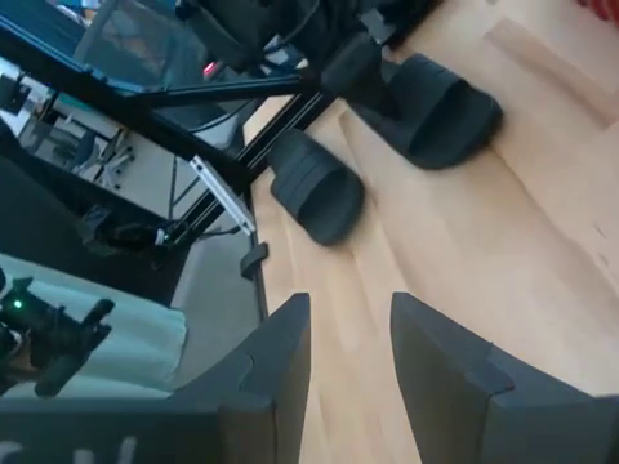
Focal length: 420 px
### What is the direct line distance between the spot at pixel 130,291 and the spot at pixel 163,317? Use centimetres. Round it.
25 cm

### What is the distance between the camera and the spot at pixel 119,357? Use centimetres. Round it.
208 cm

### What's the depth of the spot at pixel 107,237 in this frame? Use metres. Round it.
0.74 m

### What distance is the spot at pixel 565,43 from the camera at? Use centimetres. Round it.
39 cm

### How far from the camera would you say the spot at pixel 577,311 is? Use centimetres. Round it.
29 cm

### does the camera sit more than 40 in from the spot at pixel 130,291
Yes

